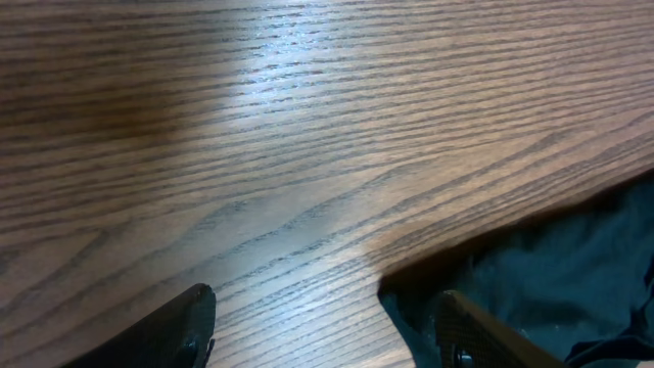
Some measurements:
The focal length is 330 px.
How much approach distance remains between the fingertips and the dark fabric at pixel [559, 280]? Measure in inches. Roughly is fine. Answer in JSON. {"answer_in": 4}
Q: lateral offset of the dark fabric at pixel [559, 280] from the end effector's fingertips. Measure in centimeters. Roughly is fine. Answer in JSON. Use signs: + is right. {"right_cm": 15}
